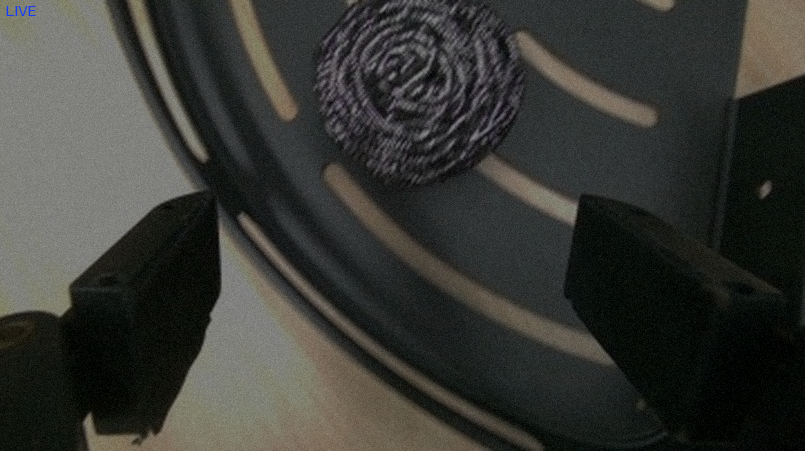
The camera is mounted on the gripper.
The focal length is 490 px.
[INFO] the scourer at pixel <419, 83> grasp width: 2.3 inches.
